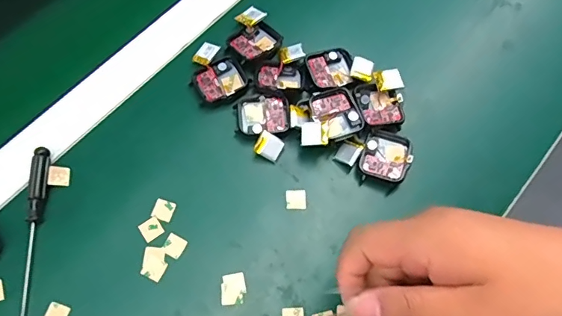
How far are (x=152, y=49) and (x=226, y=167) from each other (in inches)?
5.78

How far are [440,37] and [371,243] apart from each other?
0.282 metres

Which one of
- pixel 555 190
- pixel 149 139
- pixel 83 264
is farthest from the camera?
pixel 555 190

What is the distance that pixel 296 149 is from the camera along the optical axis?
0.368m

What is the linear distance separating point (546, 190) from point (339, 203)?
115.6 centimetres

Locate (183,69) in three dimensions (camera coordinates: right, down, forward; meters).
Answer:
(-0.085, -0.078, 0.389)

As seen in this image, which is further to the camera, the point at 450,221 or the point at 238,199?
the point at 238,199

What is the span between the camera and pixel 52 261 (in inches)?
12.91

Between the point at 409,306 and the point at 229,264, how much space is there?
14.7 cm

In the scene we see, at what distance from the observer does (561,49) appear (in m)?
0.427

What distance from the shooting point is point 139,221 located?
1.123 feet

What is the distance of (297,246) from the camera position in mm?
341

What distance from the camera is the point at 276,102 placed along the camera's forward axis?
378 mm

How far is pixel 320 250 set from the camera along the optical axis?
34.0 centimetres

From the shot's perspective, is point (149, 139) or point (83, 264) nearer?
point (83, 264)

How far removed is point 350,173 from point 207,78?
0.146 meters

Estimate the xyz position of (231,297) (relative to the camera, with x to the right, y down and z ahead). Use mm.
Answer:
(-36, 102, 324)

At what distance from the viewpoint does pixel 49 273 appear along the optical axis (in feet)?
1.065

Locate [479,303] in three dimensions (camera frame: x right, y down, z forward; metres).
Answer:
(0.095, 0.070, 0.219)

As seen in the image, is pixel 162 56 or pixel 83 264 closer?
pixel 83 264

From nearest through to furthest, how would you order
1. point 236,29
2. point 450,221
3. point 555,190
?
point 450,221 < point 236,29 < point 555,190

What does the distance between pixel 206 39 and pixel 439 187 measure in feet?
0.785

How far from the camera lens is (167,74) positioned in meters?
0.390
